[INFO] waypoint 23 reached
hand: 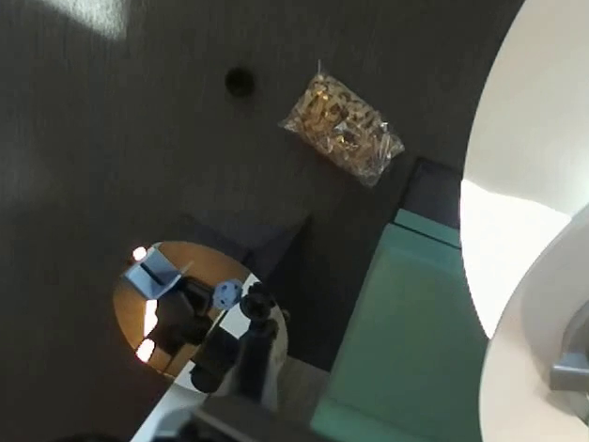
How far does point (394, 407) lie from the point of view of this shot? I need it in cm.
142
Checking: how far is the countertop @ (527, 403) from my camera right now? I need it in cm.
41
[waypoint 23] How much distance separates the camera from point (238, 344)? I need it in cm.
155
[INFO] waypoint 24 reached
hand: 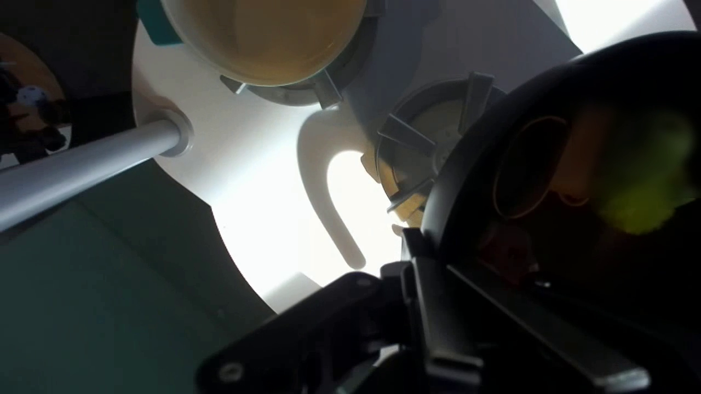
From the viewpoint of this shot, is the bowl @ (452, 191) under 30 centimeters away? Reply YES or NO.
YES
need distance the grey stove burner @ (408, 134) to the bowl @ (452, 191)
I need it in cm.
18
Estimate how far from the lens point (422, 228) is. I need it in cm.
16
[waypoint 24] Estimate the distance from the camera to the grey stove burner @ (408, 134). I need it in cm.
31
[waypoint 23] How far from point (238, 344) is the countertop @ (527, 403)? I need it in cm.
119
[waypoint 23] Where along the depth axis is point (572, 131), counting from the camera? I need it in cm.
76
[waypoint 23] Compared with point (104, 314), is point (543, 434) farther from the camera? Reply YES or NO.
NO
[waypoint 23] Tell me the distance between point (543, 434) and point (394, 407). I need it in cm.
104
